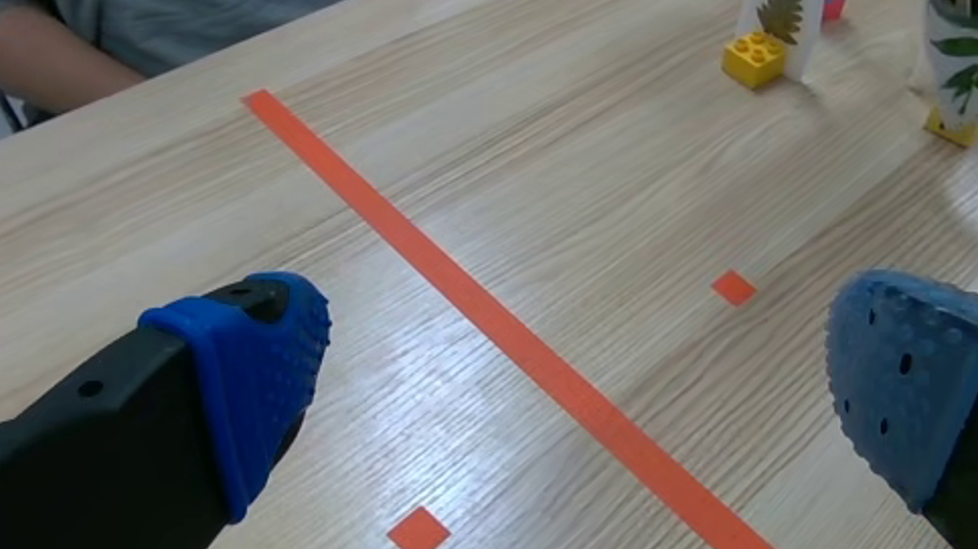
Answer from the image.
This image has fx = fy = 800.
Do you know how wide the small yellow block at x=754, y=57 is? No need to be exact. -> 0.04 m
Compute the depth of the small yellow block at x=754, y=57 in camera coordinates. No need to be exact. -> 0.56 m
